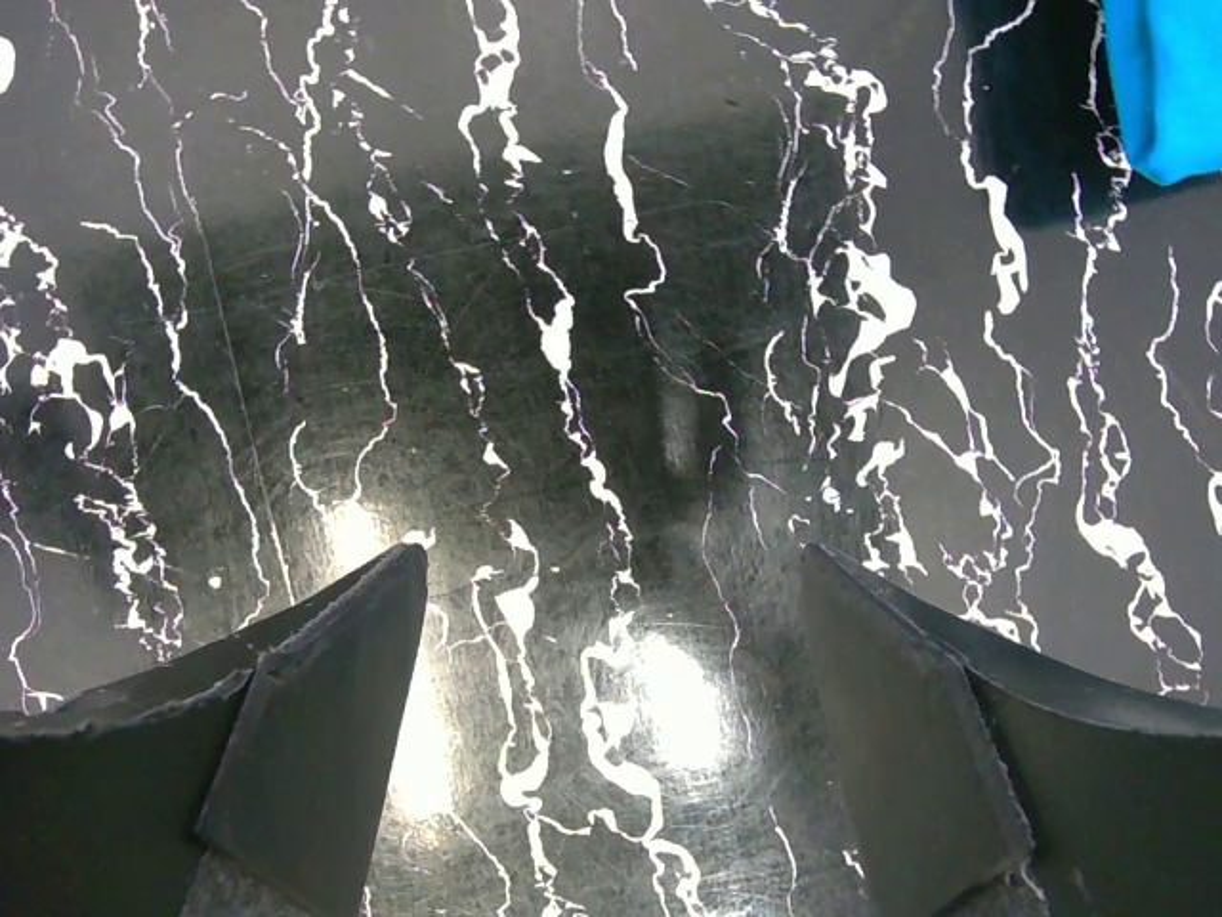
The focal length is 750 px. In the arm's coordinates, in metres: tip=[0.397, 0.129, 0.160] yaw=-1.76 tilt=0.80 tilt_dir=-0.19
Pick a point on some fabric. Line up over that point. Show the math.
Fabric: at (1165, 42)
Spot straight below the gripper: (616, 490)
Error right in the image ≈ 0.172 m
Error up in the image ≈ 0.144 m
Image right, in the arm's axes = (cos(yaw), sin(yaw)) = (cos(-1.76), sin(-1.76)) = (-0.188, -0.982)
Image up, in the arm's axes = (-sin(yaw), cos(yaw)) = (0.982, -0.188)
Move = error right · image right + error up · image up = 0.172 · (-0.188, -0.982) + 0.144 · (0.982, -0.188) = (0.109, -0.196) m
Target = tip + move = (0.397, 0.129) + (0.109, -0.196) = (0.506, -0.067) m
Length of the move = √(0.109² + (-0.196)²) = 0.224 m
Lined up before moving (within 0.02 m)? 0.224 ≥ 0.02, so no
